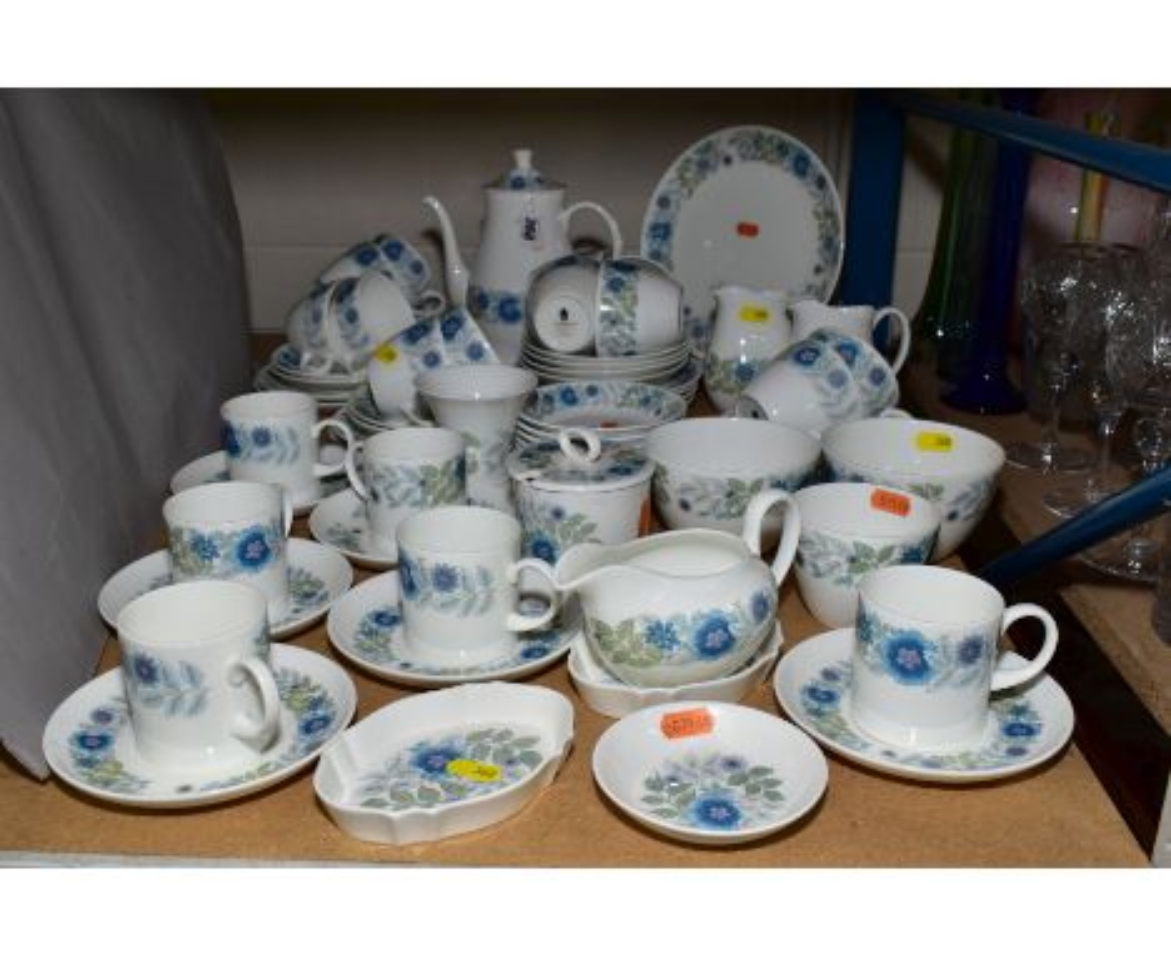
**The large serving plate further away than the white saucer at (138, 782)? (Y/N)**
Y

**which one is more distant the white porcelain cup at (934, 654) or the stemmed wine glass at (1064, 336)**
Farther: the stemmed wine glass

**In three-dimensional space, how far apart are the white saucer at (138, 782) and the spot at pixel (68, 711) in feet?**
Straight line: 0.2 ft.

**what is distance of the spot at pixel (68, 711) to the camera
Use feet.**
The camera is 3.5 ft from the spot at pixel (68, 711).

